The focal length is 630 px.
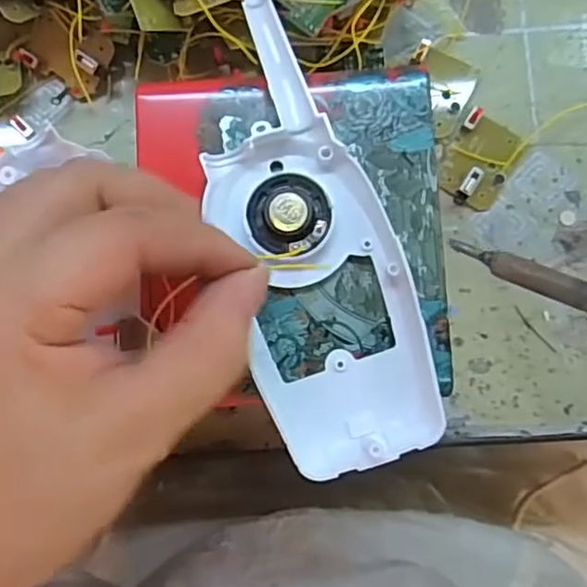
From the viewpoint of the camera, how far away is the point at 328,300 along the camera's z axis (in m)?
0.219

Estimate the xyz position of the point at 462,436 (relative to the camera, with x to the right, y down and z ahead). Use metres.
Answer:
(0.080, 0.067, 0.312)

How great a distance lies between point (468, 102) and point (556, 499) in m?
0.272

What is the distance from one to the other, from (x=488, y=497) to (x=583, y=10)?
0.292 m

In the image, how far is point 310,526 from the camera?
0.320 metres

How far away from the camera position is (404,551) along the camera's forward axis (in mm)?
328

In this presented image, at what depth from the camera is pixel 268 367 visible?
211 mm

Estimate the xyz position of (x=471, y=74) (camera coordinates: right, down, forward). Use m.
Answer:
(0.088, -0.111, 0.314)

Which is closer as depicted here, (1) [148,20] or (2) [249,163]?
(2) [249,163]

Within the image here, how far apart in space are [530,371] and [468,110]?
13.0 centimetres

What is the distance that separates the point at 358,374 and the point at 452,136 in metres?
0.156

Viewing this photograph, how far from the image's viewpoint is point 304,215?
0.207 meters

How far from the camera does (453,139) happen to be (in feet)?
1.028

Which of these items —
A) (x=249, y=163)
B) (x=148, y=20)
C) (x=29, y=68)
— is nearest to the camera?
(x=249, y=163)

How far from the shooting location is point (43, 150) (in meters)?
0.239

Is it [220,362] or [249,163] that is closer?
[220,362]

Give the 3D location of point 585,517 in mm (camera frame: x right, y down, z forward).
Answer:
(192, 146, 442)

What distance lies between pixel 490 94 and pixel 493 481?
247 millimetres

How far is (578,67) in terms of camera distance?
0.320 meters

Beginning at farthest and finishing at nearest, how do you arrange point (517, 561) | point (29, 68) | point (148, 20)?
1. point (517, 561)
2. point (29, 68)
3. point (148, 20)

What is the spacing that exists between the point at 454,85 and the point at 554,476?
0.270 meters

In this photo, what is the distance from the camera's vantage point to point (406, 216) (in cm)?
22.1
